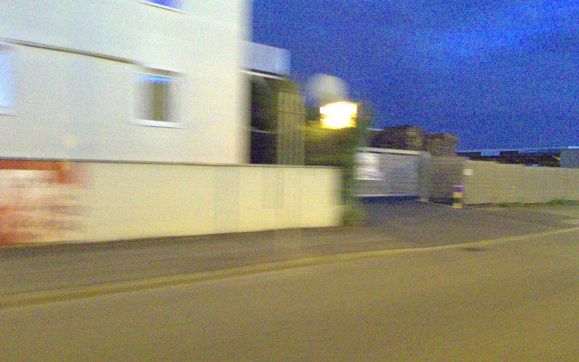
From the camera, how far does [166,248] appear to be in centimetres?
755

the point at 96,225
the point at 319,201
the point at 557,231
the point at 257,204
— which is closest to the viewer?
the point at 96,225

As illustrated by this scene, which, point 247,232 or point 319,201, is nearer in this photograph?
point 247,232

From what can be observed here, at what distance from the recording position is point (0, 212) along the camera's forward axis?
658 cm

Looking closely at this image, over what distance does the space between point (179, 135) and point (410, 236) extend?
21.8 ft

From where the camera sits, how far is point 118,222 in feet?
24.7

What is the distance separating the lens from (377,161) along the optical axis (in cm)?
1657

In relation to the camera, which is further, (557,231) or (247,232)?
(557,231)

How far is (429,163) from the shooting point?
59.7 feet

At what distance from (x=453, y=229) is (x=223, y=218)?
23.0ft

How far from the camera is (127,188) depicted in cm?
762

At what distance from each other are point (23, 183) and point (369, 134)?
766cm

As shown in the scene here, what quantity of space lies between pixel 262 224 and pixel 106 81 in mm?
5026

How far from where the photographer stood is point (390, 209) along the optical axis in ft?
48.9

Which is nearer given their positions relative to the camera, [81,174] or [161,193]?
[81,174]

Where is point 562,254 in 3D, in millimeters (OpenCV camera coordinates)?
(5929, 1539, 8074)

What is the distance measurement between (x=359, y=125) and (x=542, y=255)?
5201 mm

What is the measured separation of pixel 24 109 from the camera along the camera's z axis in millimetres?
8696

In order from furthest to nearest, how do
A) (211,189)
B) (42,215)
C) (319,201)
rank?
(319,201), (211,189), (42,215)

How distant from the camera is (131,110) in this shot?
32.1ft

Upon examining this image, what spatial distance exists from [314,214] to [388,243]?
2.13 metres

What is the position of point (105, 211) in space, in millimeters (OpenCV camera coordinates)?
(-3483, 562, 7430)

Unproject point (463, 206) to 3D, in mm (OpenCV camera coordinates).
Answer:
(7808, 1103, 16847)
